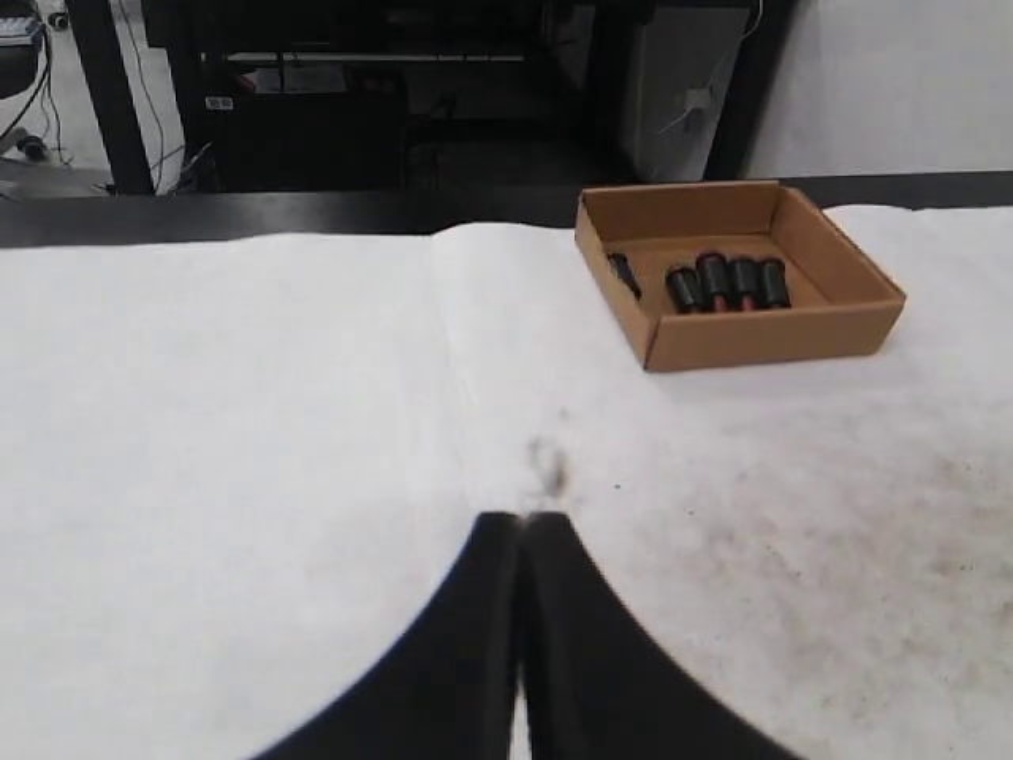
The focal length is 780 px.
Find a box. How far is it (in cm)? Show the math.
Pixel: (823, 309)
Edge pixels: (597, 283), (876, 264)
Span in pixels = sqrt((876 - 597)^2 + (283 - 264)^2) = 280 px
Real span ≈ 17.4 cm
Distance = focal length * real span / span in pixels = 780 * 17.4 / 280 = 48.5 cm
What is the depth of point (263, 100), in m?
1.591
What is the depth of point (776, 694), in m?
0.302
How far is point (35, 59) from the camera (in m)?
1.461
